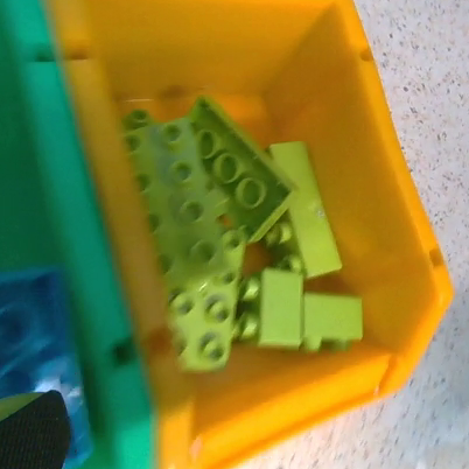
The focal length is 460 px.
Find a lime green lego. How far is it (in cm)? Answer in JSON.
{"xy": [258, 189], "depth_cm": 19.7}
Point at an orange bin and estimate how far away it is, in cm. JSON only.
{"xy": [273, 46], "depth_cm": 21.0}
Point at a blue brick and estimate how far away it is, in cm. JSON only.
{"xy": [1, 334], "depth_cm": 12.8}
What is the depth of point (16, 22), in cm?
12.8
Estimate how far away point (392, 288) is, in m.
0.195
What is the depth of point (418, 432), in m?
0.252
